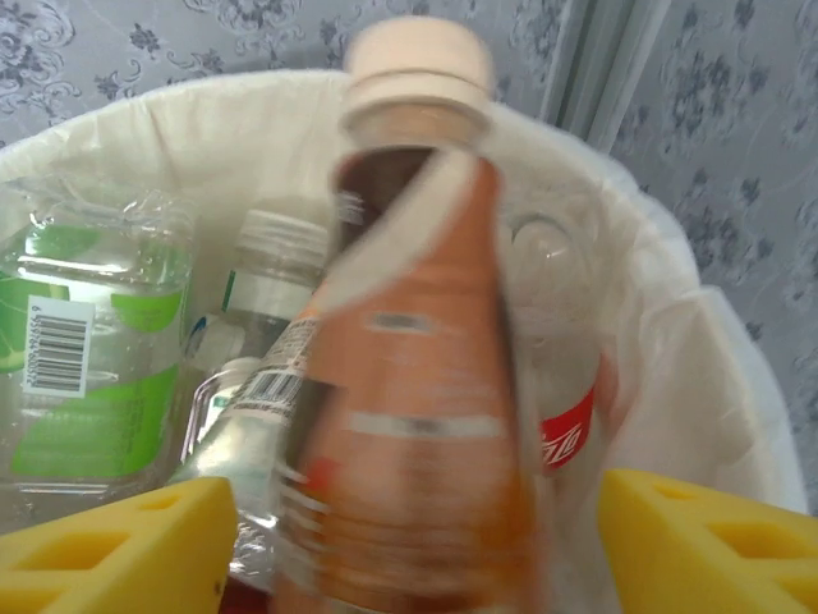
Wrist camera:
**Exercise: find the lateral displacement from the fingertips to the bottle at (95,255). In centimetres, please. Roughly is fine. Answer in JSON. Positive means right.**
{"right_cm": -10}

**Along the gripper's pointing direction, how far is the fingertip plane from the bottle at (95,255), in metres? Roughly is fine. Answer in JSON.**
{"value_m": 0.08}

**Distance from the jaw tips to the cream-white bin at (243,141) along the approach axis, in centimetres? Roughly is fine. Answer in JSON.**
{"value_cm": 14}

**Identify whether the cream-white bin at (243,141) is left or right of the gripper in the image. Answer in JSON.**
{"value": "left"}

